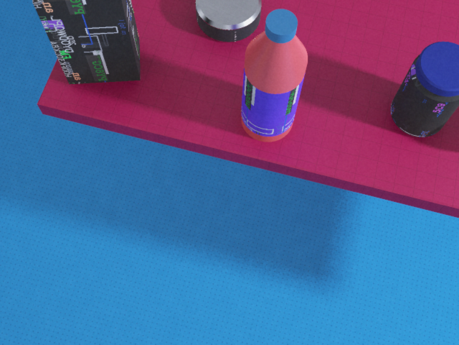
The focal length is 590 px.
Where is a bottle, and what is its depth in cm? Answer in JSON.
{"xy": [272, 78], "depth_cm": 59.5}
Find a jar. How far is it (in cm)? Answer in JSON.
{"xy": [428, 91], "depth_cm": 64.2}
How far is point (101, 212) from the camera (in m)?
1.373
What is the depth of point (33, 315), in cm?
128.0
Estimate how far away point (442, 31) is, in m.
0.789
